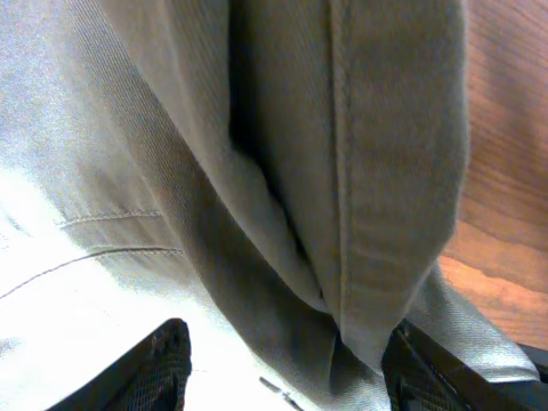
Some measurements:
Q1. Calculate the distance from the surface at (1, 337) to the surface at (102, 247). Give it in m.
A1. roughly 0.05 meters

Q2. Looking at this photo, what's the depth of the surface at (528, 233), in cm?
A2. roughly 25 centimeters

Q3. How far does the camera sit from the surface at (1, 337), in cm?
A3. roughly 15 centimeters

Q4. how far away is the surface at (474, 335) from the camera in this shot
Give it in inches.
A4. roughly 4 inches

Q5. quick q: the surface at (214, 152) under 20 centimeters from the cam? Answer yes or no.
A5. yes

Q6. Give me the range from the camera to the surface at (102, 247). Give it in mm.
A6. roughly 155 millimeters

